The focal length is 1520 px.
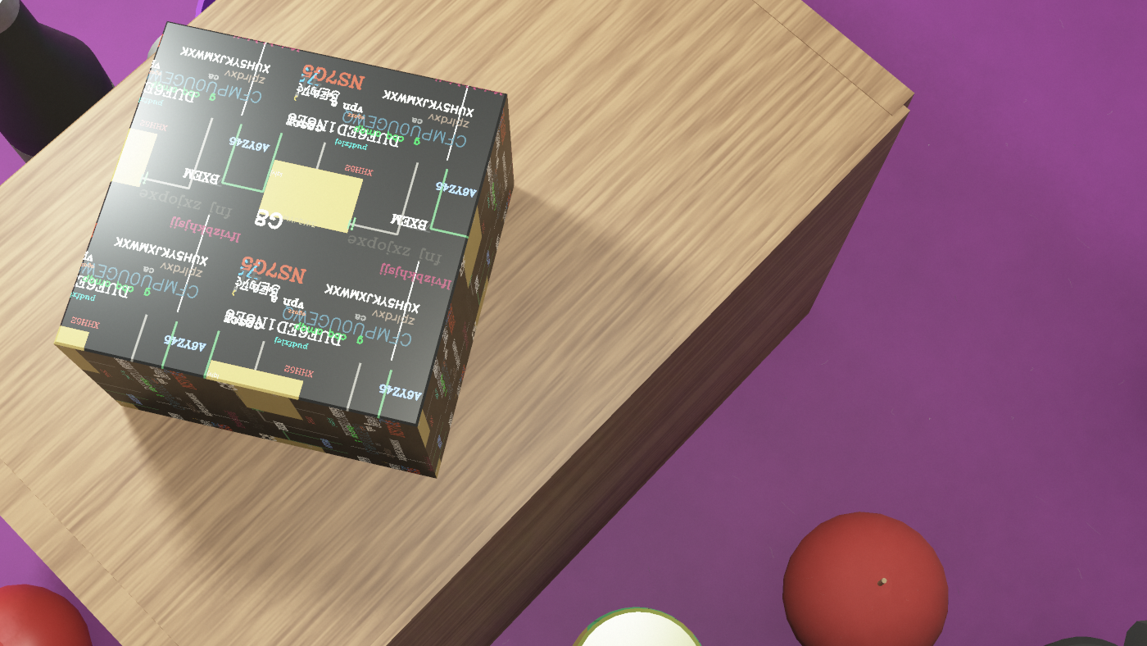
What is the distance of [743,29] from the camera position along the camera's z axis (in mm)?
625

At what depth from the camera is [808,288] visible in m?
0.778

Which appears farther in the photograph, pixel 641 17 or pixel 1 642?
pixel 1 642

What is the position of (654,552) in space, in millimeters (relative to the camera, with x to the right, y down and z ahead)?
(44, 125, 824)

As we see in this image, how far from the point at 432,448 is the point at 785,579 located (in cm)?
30.4

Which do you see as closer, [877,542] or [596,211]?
[596,211]

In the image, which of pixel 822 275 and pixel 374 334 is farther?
pixel 822 275

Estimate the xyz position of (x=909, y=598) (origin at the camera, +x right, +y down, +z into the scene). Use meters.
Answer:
(0.164, 0.135, 0.743)

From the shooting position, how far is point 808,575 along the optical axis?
0.757m

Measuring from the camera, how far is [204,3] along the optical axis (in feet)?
2.743

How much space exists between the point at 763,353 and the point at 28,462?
16.02 inches

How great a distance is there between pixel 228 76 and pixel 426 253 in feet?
0.315

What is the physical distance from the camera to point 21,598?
2.486 ft

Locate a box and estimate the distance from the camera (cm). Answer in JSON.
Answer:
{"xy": [295, 248], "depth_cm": 50.7}

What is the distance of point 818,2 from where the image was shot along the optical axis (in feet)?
3.040

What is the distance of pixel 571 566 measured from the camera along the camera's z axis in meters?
0.821

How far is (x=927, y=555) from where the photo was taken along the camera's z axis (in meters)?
0.759

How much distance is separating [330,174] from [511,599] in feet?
0.968
